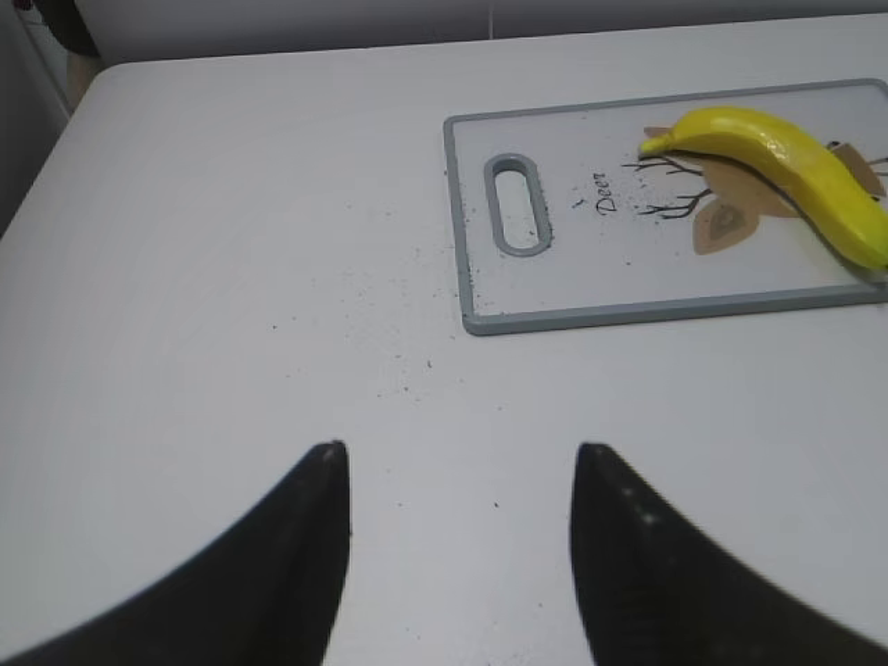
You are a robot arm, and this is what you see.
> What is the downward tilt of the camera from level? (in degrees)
Approximately 52 degrees
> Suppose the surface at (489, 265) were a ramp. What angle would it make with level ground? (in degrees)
Approximately 1 degree
